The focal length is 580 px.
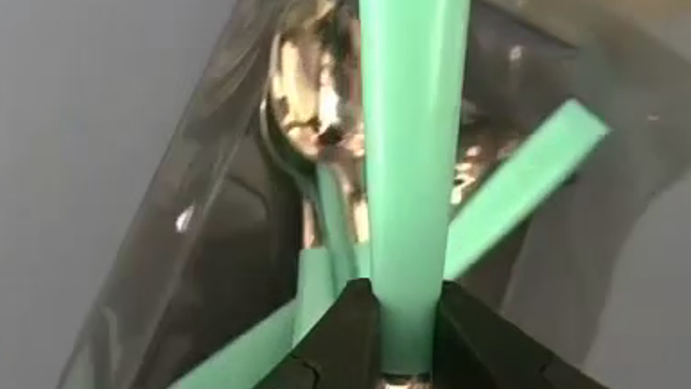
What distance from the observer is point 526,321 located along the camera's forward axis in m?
0.236

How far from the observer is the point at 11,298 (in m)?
0.202

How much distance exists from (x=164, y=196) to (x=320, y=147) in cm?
6.6

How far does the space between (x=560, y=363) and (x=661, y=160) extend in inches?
8.69

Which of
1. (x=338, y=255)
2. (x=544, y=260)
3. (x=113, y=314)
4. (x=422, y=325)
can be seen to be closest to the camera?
(x=422, y=325)

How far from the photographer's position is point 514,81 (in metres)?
0.248

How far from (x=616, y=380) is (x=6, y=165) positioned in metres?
0.254

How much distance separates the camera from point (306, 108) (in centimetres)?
19.2

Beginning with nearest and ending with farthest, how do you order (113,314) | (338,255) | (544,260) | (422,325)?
(422,325) < (338,255) < (113,314) < (544,260)

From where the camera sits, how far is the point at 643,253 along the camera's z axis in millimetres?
250

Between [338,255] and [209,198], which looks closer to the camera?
[338,255]

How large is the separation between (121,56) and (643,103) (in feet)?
0.726

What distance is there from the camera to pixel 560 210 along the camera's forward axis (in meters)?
0.245

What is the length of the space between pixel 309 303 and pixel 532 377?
120mm

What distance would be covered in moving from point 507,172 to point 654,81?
10.9cm

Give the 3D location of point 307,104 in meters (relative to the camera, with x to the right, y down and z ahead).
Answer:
(-0.012, -0.029, 0.192)

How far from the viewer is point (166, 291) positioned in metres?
0.212

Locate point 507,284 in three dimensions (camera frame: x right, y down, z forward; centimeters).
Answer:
(6.6, 3.7, 23.5)

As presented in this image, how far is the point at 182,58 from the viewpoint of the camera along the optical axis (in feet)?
0.732

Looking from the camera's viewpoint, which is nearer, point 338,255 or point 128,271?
point 338,255

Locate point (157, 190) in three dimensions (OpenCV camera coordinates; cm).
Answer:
(-7.0, -0.1, 21.6)

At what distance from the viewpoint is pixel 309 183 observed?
19.6 centimetres
